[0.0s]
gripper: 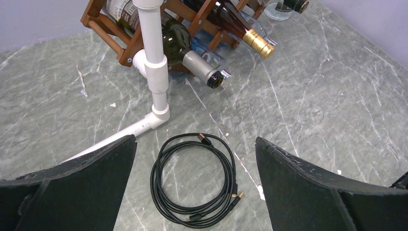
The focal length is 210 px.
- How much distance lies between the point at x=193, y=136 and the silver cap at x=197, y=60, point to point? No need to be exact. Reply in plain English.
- Taking depth into account, the point at x=193, y=136 and the silver cap at x=197, y=60 are 7 inches apart.
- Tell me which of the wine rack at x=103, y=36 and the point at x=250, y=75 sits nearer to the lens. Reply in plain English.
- Checking the wine rack at x=103, y=36 against the point at x=250, y=75, the one with less depth is the wine rack at x=103, y=36.
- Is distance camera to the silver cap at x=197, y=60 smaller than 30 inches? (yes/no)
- yes
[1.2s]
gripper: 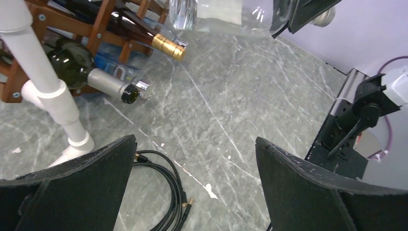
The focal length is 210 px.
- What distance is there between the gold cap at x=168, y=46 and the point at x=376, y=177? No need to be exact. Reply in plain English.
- Measured point to point, the gold cap at x=168, y=46 and the point at x=376, y=177 are 22 inches apart.
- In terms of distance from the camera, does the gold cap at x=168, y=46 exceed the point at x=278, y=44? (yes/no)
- no
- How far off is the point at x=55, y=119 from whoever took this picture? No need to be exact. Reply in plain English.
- Relative to the camera, the point at x=55, y=119 sits at a depth of 11 inches.
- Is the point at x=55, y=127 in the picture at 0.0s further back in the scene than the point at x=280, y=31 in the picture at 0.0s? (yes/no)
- no
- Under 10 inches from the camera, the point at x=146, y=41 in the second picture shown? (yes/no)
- no
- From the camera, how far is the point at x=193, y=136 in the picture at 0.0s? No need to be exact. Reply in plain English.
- The camera's distance to the point at x=193, y=136 in the picture at 0.0s comes out to 17 inches.
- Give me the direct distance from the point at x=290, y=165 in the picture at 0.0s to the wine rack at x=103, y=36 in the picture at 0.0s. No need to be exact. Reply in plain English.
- Between the point at x=290, y=165 in the picture at 0.0s and the wine rack at x=103, y=36 in the picture at 0.0s, the distance is 14 inches.
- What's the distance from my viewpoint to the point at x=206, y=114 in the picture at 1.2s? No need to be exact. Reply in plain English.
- The camera sees the point at x=206, y=114 in the picture at 1.2s at a depth of 19 inches.
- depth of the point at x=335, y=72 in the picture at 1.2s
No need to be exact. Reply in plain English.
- The estimated depth of the point at x=335, y=72 in the picture at 1.2s from the camera is 27 inches.
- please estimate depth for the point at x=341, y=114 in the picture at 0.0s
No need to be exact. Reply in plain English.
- By my estimate, the point at x=341, y=114 in the picture at 0.0s is 20 inches from the camera.
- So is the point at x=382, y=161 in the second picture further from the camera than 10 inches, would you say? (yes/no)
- yes
